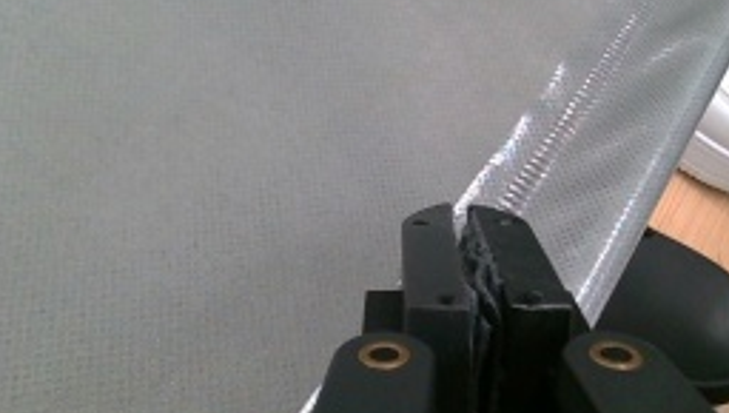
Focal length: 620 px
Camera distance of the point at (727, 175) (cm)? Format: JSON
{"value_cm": 37.8}
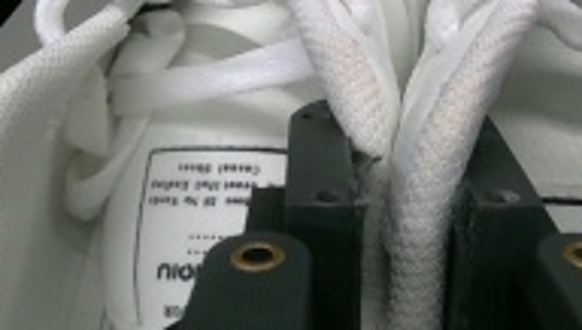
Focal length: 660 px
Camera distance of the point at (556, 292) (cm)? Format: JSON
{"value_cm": 6.8}
